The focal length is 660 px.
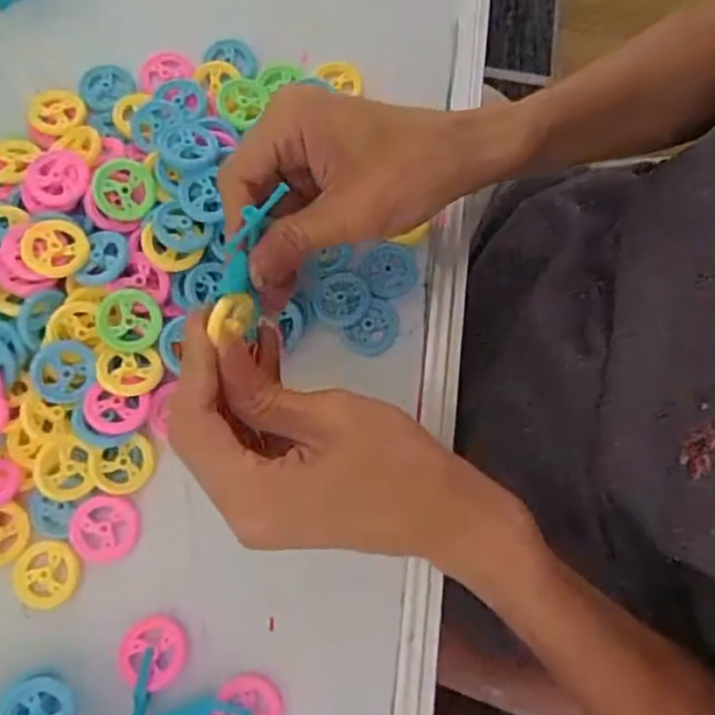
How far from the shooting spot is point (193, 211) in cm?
32.5

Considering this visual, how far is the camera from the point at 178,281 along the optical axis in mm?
328

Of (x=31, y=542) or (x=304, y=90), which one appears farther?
(x=31, y=542)

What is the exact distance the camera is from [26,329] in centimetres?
30.8

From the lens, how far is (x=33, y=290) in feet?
1.014

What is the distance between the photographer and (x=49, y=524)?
30.7cm

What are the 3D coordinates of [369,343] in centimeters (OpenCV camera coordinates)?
(0.6, -0.7, 33.5)

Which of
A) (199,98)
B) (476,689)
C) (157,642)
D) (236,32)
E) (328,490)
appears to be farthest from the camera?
(476,689)

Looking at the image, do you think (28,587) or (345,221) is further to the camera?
(28,587)

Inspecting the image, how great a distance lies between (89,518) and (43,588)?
37 mm

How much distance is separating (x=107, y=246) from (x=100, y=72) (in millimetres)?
117

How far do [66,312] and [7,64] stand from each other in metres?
0.189

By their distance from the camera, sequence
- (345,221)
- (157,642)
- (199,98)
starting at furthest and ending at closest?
(199,98), (157,642), (345,221)

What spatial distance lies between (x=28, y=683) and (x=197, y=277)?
7.52 inches

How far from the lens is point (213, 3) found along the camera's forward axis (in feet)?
1.245

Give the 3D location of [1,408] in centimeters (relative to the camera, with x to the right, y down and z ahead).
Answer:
(-16.3, 2.3, 30.0)

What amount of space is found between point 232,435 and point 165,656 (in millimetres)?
130

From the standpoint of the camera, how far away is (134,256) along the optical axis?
32.0 centimetres

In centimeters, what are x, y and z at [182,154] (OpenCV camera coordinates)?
(-8.7, -10.1, 32.3)

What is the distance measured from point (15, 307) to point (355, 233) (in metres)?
0.167

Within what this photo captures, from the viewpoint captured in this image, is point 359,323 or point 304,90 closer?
point 304,90

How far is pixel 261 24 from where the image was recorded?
0.388m

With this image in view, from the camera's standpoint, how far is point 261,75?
361 mm
